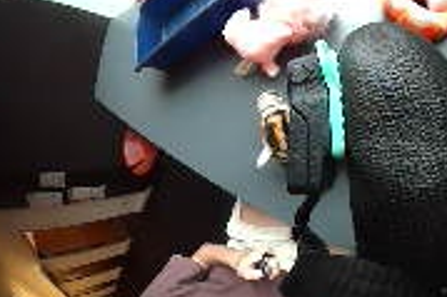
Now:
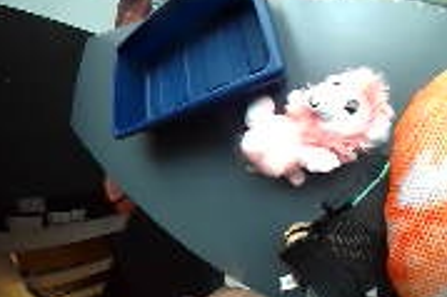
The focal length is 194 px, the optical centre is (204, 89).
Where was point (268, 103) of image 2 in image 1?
[246, 12]
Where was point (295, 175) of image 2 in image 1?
[270, 66]
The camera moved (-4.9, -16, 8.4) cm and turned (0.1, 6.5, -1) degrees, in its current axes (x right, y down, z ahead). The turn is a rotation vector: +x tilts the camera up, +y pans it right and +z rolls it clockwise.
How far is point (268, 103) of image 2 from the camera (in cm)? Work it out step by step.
Match in image 1: (246, 12)
Lens distortion: small
Corrected for the turn = (246, 12) rotated by (-0.1, -6.5, 1) degrees = (225, 14)
Shift in y = 14 - 103 = -89 px
Pixels from centre = 14 - 89 = -75 px
Depth = (focal length * move down - pixels from centre * move ahead) / shift = (194 * (-16) - (-75) * 8.4) / (-89) = (-3104 - (-630)) / (-89) = -2474 / (-89) = 27.8 cm
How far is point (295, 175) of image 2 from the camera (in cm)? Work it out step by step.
Match in image 1: (270, 66)
Lens distortion: too large to triangulate
Depth ~ 23.1 cm
